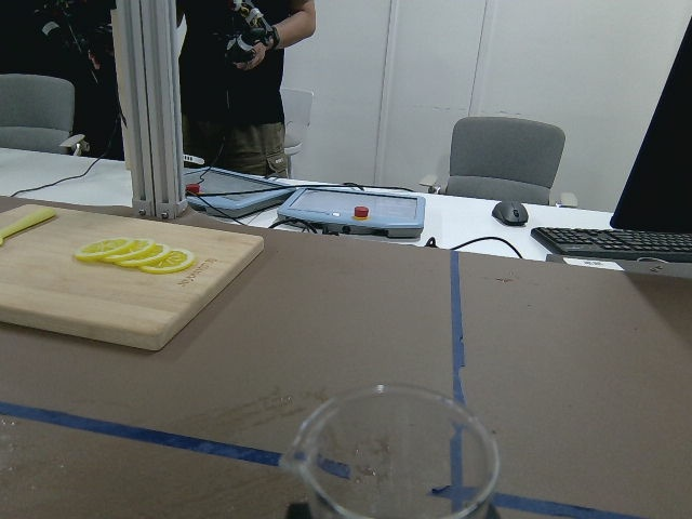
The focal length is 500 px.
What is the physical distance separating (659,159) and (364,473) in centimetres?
56.5

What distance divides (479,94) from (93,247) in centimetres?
216.4

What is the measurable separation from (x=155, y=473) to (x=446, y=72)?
2340 millimetres

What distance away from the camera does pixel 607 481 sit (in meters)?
0.304

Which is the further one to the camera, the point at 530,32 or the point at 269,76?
the point at 530,32

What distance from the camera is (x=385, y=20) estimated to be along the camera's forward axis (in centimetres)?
228.2

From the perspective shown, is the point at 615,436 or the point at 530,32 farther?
the point at 530,32

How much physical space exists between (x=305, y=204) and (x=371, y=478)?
0.803 m

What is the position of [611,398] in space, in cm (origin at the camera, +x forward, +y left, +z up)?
(38.2, -20.2, -10.7)

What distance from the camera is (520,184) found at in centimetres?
203.1

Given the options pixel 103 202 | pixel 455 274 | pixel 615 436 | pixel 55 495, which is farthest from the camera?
pixel 103 202

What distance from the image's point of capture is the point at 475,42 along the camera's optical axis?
2.266 metres

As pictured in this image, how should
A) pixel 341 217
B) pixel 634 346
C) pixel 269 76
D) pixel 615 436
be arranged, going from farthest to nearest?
1. pixel 269 76
2. pixel 341 217
3. pixel 634 346
4. pixel 615 436

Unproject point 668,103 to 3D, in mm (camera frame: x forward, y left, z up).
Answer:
(595, -384, 185)

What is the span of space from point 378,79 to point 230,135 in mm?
1031

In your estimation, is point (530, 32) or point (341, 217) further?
point (530, 32)

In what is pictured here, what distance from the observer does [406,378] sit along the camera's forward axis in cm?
38.7

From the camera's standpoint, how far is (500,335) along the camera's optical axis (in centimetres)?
45.8

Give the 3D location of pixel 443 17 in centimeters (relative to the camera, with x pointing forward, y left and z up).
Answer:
(224.5, -43.4, 107.9)

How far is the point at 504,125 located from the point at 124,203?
1494 millimetres

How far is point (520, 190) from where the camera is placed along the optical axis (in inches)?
79.34

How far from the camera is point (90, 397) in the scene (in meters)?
0.343

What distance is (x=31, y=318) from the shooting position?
411 millimetres
